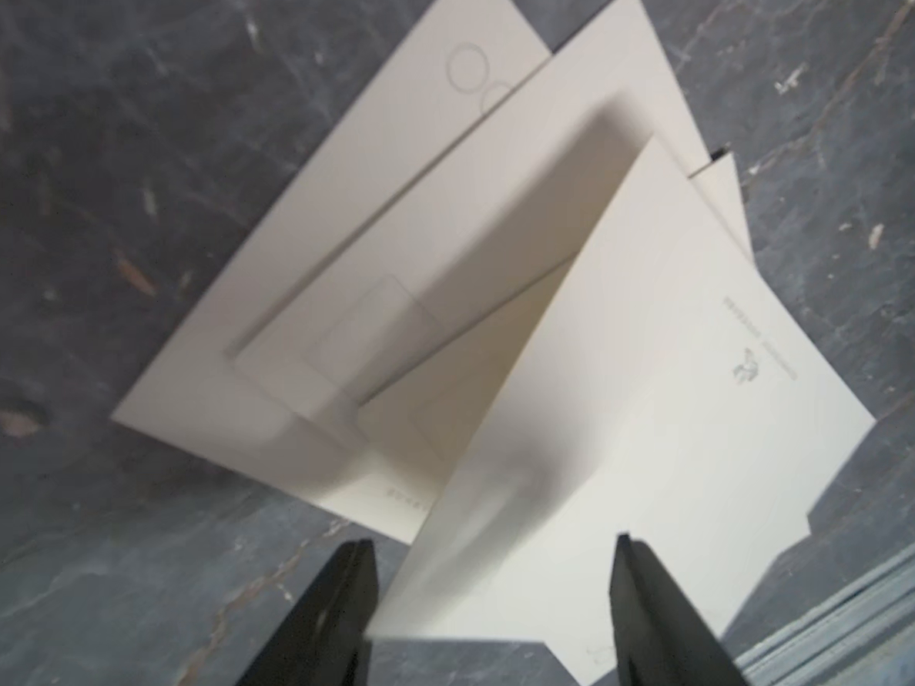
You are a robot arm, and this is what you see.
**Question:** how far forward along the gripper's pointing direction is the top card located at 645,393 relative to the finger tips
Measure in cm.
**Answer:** 3.0 cm.

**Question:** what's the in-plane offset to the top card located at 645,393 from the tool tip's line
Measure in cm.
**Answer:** Right by 3.5 cm / up by 1.5 cm.

